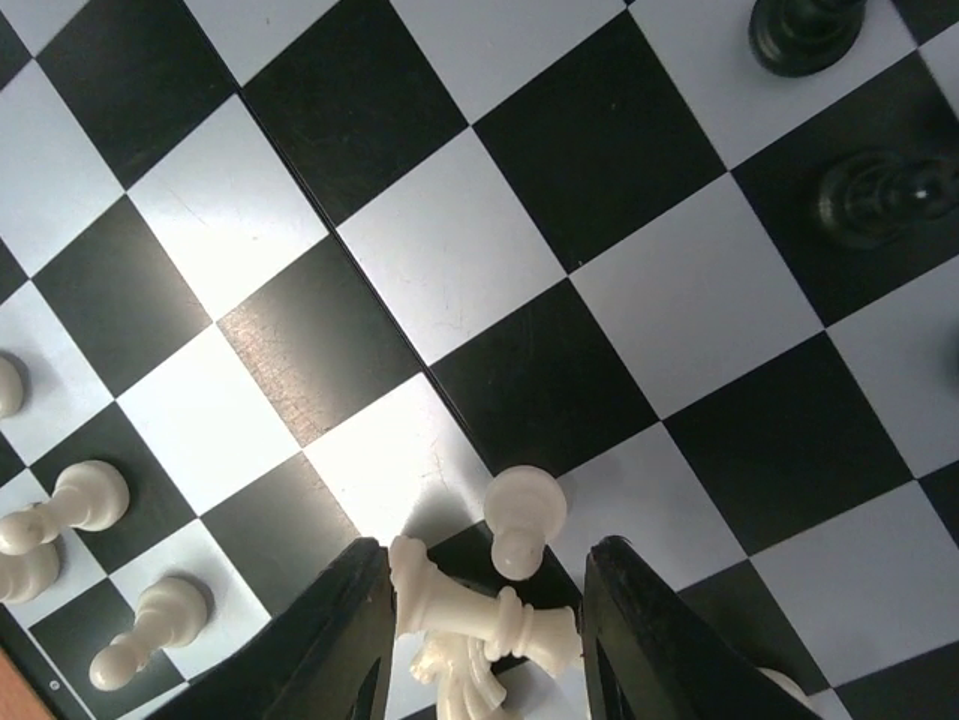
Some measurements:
tcp to the white pawn at (171, 606) along the approach axis, how far
Answer in cm. Answer in JSON. Answer: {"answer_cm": 1.9}
Tell me the horizontal and vertical moves to align the end effector with the white pawn at (171, 606). Answer in cm. Answer in JSON. Count left and up as positive. Answer: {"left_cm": 6.9, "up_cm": -3.3}
